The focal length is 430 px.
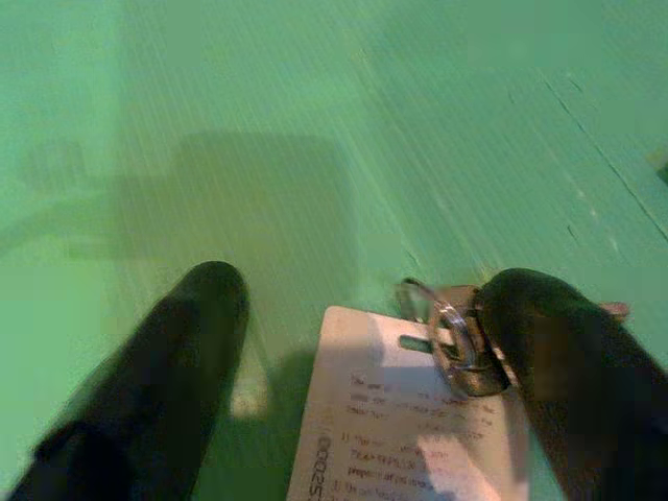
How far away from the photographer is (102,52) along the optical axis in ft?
0.43

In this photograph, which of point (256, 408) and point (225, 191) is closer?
point (256, 408)

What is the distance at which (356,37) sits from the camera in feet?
0.46

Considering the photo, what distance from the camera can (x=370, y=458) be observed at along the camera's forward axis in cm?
9.1

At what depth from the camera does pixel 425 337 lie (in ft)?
0.33

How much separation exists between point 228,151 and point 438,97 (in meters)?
0.07

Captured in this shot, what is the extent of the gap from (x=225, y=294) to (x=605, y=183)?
11.1cm

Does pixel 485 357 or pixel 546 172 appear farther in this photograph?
pixel 546 172

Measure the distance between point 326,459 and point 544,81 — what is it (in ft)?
0.42

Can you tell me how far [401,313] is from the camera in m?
0.10

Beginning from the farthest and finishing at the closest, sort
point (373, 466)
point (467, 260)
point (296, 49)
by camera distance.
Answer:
point (296, 49), point (467, 260), point (373, 466)

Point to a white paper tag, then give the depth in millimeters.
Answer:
(408, 418), 94 millimeters

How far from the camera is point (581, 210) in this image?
0.394 feet

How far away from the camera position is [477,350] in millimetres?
98

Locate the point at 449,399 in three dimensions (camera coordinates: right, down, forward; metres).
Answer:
(0.025, 0.033, 0.096)

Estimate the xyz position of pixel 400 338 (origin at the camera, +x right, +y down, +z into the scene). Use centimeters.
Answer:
(1.5, 2.1, 10.2)

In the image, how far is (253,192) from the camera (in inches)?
4.62

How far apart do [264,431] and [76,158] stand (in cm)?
9.0

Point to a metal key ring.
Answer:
(454,338)
